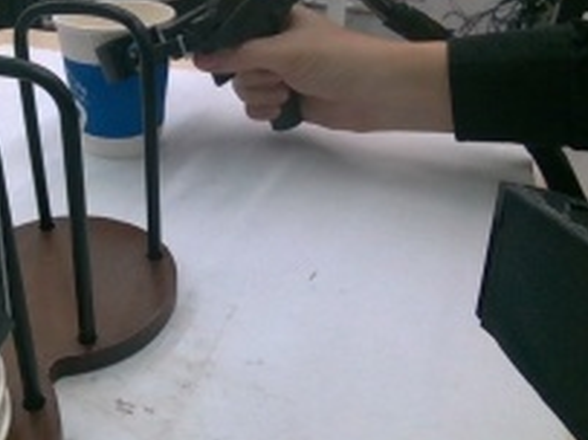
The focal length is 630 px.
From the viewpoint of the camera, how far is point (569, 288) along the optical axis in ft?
0.286

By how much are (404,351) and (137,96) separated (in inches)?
8.94

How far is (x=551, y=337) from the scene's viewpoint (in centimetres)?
9.1

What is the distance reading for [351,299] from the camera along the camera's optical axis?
317 mm

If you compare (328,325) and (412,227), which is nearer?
(328,325)

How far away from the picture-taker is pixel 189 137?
0.457 meters

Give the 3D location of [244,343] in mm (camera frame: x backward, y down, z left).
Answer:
(-282, 55, 23)

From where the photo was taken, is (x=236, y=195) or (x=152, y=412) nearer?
(x=152, y=412)

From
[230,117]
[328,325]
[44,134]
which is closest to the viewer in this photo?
[328,325]

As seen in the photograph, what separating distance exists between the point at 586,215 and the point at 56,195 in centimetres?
33.5

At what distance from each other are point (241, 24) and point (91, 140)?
131 mm

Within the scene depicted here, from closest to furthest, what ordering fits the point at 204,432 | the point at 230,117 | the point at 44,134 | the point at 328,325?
the point at 204,432 → the point at 328,325 → the point at 44,134 → the point at 230,117

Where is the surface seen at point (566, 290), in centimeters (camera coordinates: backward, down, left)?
(-8.8, 0.9, -3.4)

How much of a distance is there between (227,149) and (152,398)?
0.234 m

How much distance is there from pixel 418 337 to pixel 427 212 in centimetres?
11.6

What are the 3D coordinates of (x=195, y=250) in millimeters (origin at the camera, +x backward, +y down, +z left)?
(-338, 16, 54)

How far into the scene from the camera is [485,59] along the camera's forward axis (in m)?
0.388

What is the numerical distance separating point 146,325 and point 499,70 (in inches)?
9.98

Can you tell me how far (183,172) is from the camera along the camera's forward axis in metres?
0.411

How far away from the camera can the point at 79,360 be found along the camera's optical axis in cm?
24.9

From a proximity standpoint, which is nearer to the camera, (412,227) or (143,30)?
(143,30)

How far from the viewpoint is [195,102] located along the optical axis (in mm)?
516

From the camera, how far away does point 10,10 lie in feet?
4.294
